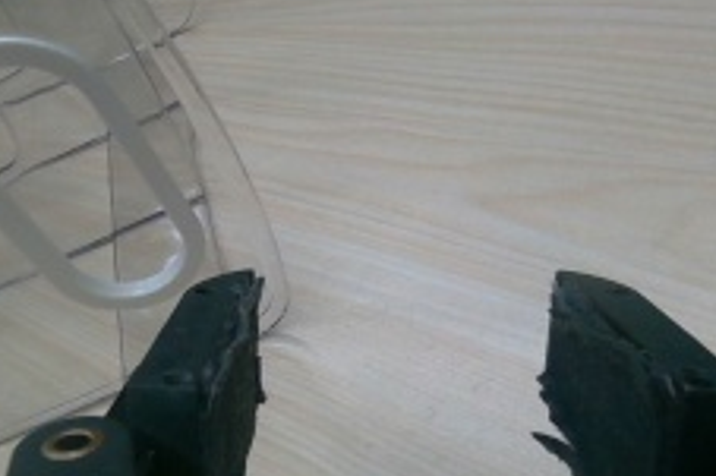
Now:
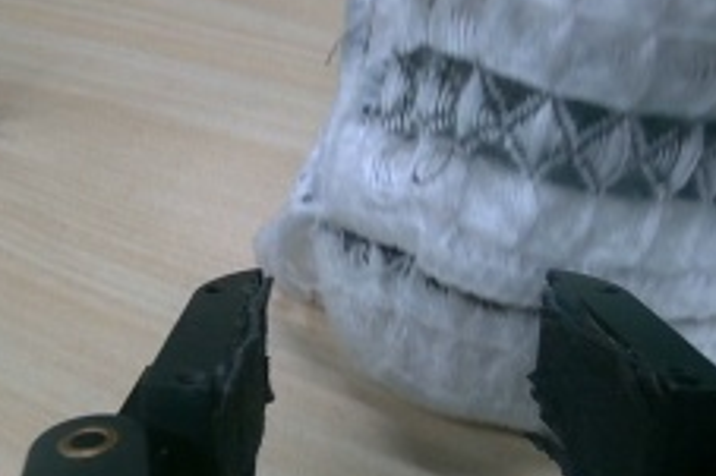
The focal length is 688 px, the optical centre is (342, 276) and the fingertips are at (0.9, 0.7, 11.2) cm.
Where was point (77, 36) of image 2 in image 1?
[352, 241]
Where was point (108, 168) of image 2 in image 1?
[406, 386]
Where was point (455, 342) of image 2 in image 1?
out of view
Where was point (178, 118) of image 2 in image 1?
[469, 339]
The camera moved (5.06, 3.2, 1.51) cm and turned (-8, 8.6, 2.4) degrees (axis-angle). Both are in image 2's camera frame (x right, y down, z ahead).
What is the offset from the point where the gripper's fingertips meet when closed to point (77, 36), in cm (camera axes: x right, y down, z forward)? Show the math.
Same point in image 1: (352, 241)
Lens distortion: small
With the camera's turn undone = (352, 241) rotated by (8, -8.6, -2.4) degrees = (244, 144)
Shift in x = 244 - 77 = 167 px
Pixels from centre = 244 - 342 = -98 px
Depth = (focal length · move right - pixels from centre · move ahead) / shift = (688 · 5.06 - (-98) · 1.51) / 167 = (3481.28 - (-147.98)) / 167 = 3629.26 / 167 = 21.7 cm
Right of the camera = (x - centre x) · depth / focal length = (77 - 342) · 21.7 / 688 = -8.4 cm
Down from the camera = (y - centre y) · depth / focal length = (36 - 276) · 21.7 / 688 = -7.6 cm
Offset = (right, down, depth) - fingertips = (-8.4, -7.6, 21.7) - (0.9, 0.7, 11.2) = (-9.3, -8.3, 10.5) cm
Would the fingertips close on that exact spot? no
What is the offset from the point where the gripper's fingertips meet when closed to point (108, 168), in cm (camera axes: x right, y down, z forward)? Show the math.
Same point in image 1: (406, 386)
Lens distortion: small
With the camera's turn undone = (406, 386) rotated by (8, -8.6, -2.4) degrees = (305, 288)
Shift in x = 305 - 108 = 197 px
Pixels from centre = 305 - 342 = -37 px
Depth = (focal length · move right - pixels from centre · move ahead) / shift = (688 · 5.06 - (-37) · 1.51) / 197 = (3481.28 - (-55.87)) / 197 = 3537.15 / 197 = 18.0 cm
Right of the camera = (x - centre x) · depth / focal length = (108 - 342) · 18.0 / 688 = -6.1 cm
Down from the camera = (y - centre y) · depth / focal length = (168 - 276) · 18.0 / 688 = -2.8 cm
Offset = (right, down, depth) - fingertips = (-6.1, -2.8, 18.0) - (0.9, 0.7, 11.2) = (-7.0, -3.5, 6.8) cm
Would the fingertips close on that exact spot? no
